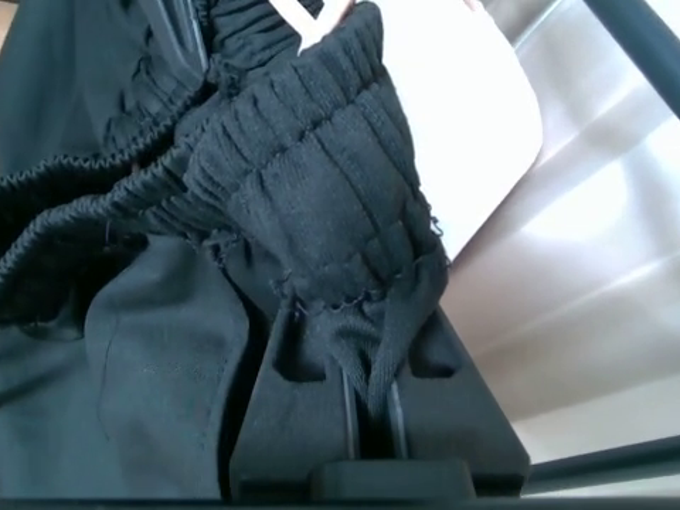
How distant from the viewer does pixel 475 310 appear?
644mm

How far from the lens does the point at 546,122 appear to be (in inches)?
19.17

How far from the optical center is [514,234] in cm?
56.1

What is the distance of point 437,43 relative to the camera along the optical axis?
19.56 inches

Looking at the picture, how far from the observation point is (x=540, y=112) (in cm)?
48.7

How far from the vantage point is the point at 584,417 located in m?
0.544
